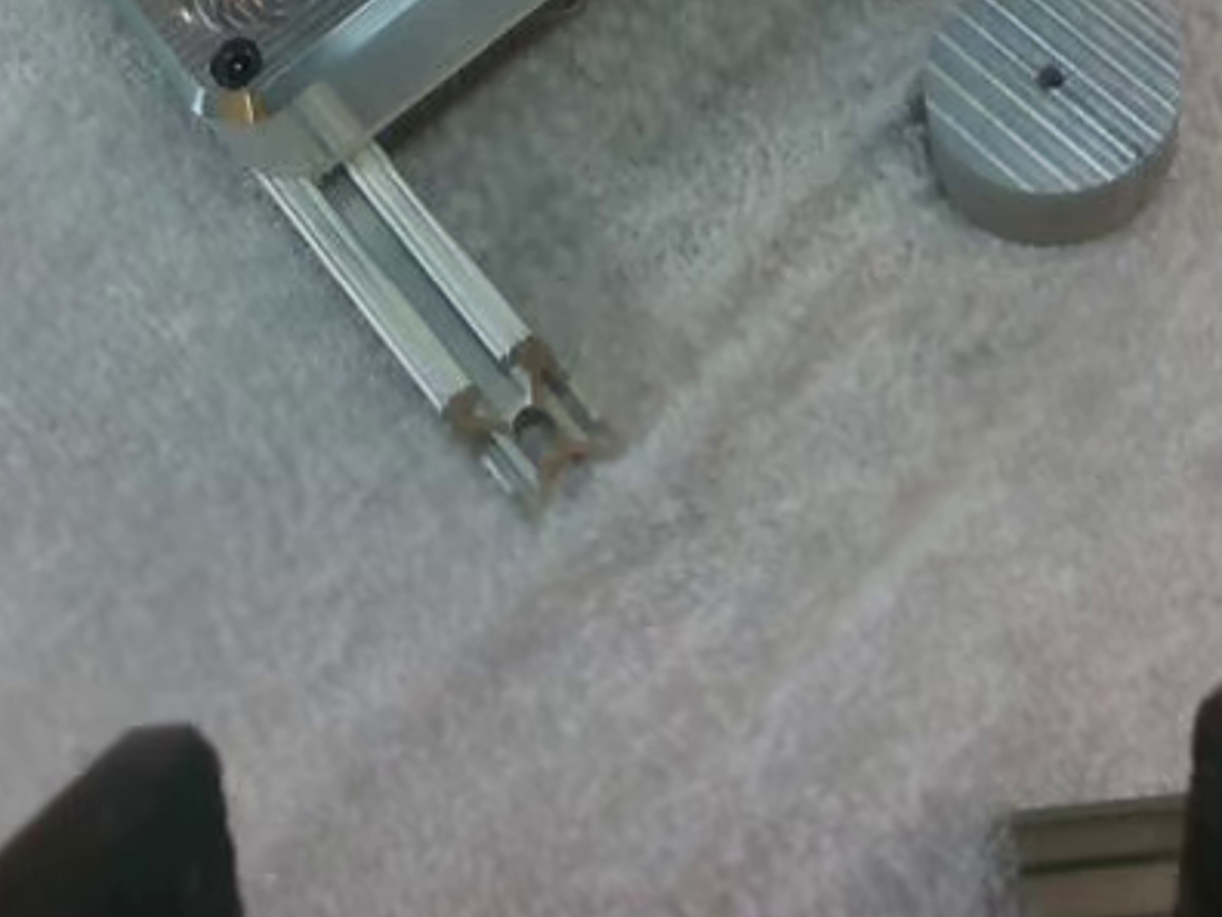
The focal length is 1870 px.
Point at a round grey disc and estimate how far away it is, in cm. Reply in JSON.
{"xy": [1056, 75], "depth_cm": 36.6}
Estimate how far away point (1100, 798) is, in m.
0.347
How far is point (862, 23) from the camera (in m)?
0.408
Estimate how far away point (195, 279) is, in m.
0.417
